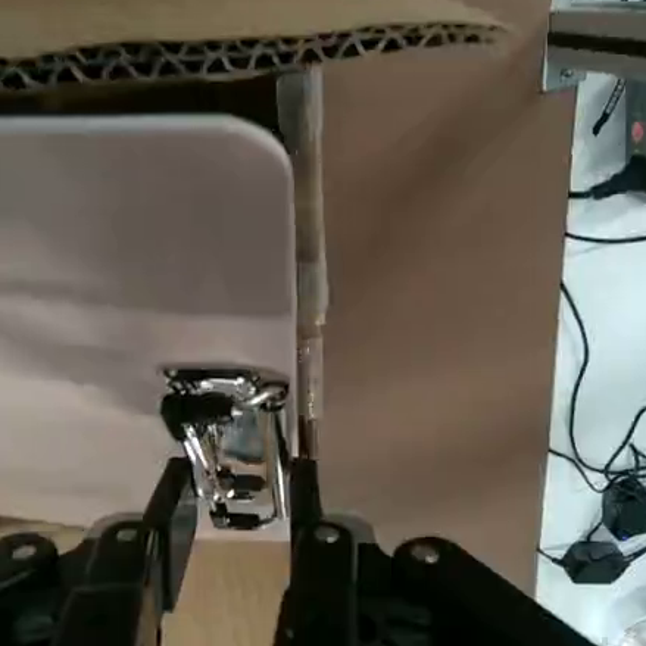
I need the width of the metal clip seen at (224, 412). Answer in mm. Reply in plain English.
A gripper closing on the metal clip seen at (224, 412) needs an opening of about 26 millimeters.
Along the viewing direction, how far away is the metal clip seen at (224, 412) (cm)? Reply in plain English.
The range from the camera to the metal clip seen at (224, 412) is 13.6 centimeters.
